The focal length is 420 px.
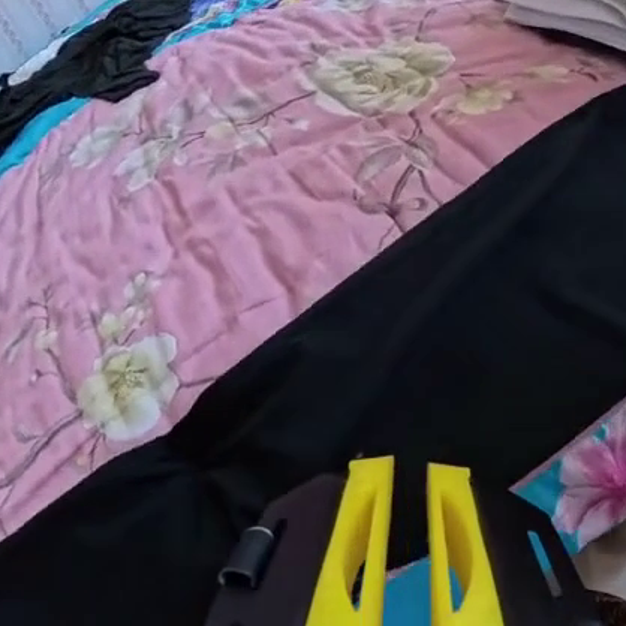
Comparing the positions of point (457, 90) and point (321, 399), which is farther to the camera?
point (457, 90)

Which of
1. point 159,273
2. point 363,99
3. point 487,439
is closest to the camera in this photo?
point 487,439

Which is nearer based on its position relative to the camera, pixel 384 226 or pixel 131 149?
pixel 384 226

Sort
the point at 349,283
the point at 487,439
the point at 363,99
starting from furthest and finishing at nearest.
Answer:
the point at 363,99, the point at 349,283, the point at 487,439

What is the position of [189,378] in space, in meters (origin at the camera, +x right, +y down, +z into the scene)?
(-0.111, 0.053, 0.378)

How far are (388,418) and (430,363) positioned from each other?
5.4cm

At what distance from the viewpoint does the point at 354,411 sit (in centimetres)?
30.5

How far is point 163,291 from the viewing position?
44.2cm

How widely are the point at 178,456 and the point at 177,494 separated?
33 mm

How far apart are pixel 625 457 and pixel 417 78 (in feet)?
1.771

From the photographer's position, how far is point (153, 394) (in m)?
0.380

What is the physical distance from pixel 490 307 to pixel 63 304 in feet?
1.546

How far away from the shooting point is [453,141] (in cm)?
45.8

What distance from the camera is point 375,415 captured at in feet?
0.985

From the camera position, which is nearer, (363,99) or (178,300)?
(178,300)

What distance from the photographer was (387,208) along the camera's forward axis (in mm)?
423

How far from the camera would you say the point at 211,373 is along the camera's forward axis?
0.373m

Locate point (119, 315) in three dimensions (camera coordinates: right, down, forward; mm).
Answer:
(-205, -8, 443)

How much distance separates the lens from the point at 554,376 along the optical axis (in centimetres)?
28.3

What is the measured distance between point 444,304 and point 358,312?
2.73 inches

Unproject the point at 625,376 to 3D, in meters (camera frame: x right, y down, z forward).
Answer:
(0.243, 0.035, 0.272)

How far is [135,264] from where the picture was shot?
0.485m

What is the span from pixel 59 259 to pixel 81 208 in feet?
0.305
